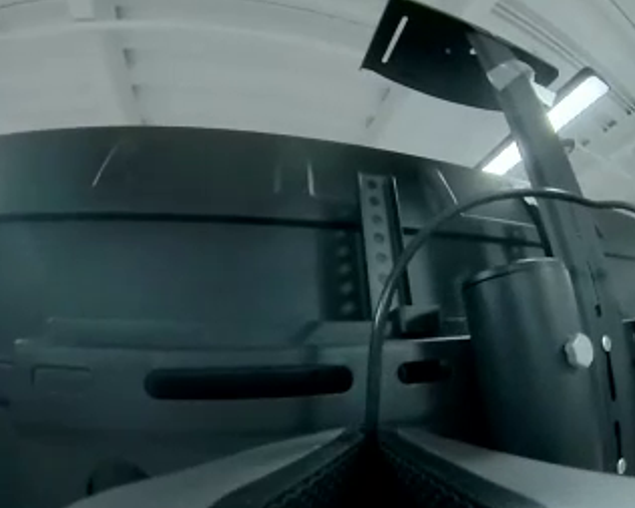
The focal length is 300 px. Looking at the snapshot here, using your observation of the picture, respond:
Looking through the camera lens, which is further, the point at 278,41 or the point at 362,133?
the point at 362,133

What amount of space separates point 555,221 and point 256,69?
65.96 inches

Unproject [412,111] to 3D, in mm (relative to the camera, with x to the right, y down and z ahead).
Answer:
(519, -822, 1597)

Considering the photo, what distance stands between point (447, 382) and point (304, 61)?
5.516 feet

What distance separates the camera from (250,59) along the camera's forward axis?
142.0cm

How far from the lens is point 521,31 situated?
1129mm

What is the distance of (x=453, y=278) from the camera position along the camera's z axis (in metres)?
0.23

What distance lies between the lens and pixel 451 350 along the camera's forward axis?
13.0 centimetres

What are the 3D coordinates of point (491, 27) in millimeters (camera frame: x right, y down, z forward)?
(791, -1130, 1151)

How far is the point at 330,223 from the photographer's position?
0.25 meters

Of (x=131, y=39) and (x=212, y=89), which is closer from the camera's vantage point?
(x=131, y=39)

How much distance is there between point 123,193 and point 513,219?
1.255 ft

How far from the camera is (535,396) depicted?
0.09 m

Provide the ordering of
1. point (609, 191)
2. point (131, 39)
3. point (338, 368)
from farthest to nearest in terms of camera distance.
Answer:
point (609, 191) > point (131, 39) > point (338, 368)

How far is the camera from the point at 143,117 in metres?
1.71

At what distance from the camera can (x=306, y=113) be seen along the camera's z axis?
1765 millimetres

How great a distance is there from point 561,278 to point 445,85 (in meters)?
0.37

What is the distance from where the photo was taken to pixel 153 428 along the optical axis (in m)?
0.10

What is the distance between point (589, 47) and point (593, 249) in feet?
6.25

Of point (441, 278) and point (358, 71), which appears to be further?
point (358, 71)

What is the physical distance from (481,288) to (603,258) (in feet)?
0.56

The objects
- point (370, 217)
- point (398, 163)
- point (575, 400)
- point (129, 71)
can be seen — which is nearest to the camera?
point (575, 400)

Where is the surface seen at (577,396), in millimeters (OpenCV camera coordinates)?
(95, 52, 80)
